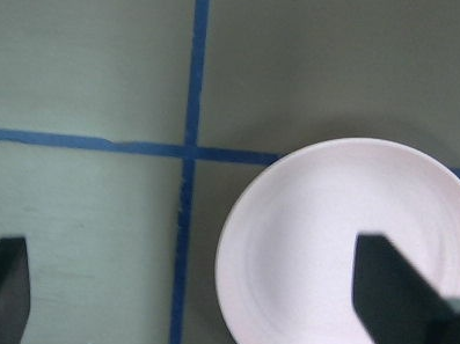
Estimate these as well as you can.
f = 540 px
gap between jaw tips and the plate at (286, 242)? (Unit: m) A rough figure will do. Measured at the fingertips, my distance to the plate is 0.27 metres.
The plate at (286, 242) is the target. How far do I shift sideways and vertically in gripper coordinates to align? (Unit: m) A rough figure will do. To line the gripper up with the plate at (286, 242) in its own frame, it should move 0.08 metres to the right and 0.10 metres down.
